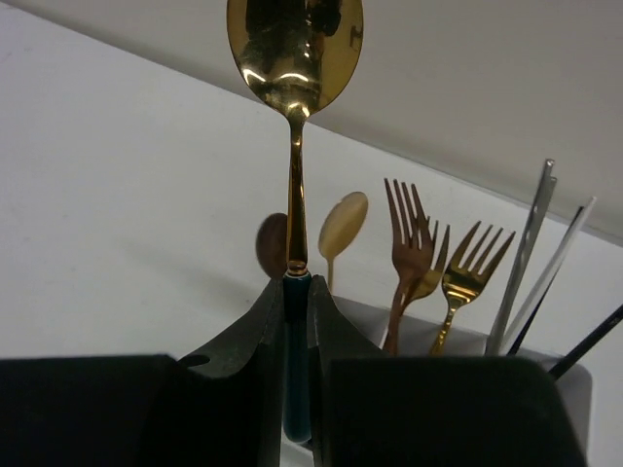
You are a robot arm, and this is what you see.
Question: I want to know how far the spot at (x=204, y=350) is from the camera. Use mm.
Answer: Maybe 82mm.

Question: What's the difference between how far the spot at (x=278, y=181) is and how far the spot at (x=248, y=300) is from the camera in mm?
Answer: About 55mm.

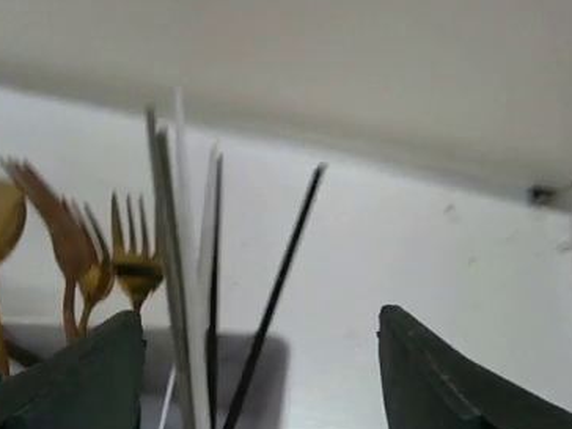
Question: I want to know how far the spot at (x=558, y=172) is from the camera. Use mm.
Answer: Maybe 518mm.

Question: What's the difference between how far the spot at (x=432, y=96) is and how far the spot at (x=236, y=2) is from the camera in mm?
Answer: About 62mm.

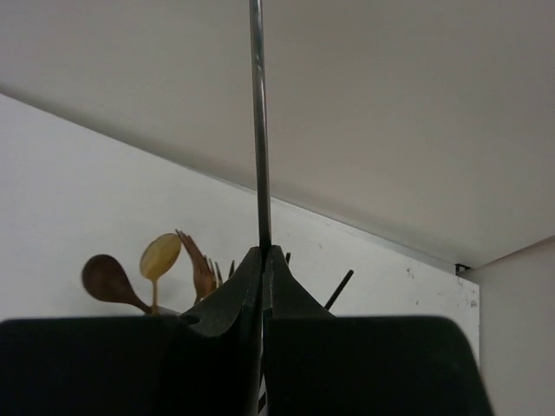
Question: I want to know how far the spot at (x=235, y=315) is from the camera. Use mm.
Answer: Maybe 77mm.

